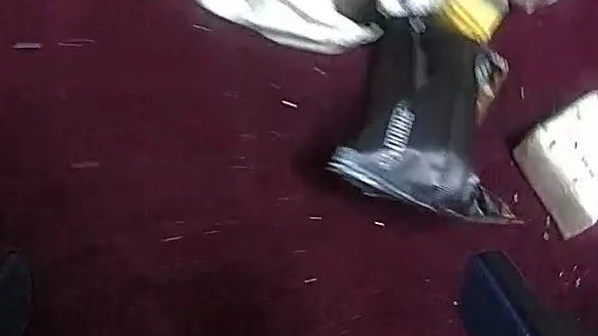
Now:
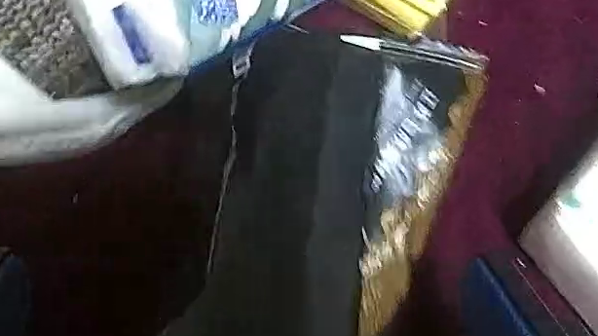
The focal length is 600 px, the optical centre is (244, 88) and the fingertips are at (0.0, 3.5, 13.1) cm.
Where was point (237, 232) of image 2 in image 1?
[429, 80]
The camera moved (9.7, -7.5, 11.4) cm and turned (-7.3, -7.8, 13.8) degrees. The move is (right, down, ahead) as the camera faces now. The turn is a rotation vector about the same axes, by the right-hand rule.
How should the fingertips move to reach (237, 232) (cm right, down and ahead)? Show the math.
Match in image 1: (429, 80)
Lens distortion: small
Corrected for the turn = (429, 80) rotated by (7.3, 7.8, -13.8) degrees = (508, -56)
Disparity in y = -56 − 232 = -288 px
Pixels from centre = -56 − 88 = -144 px
Depth = (focal length × move down − pixels from centre × move ahead) ÷ disparity = (600 × (-7.5) − (-144) × 11.4) ÷ (-288) = (-4500 − (-1641.6)) ÷ (-288) = -2858.4 ÷ (-288) = 9.9 cm
Right of the camera = (x − centre x) × depth ÷ focal length = (237 − 244) × 9.9 ÷ 600 = -0.1 cm
Down from the camera = (y − centre y) × depth ÷ focal length = (232 − 88) × 9.9 ÷ 600 = 2.4 cm
From the fingertips = (right, down, depth) − fingertips = (-0.1, 2.4, 9.9) − (0.0, 3.5, 13.1) = (-0.1, -1.1, -3.2) cm
Between the fingers? no
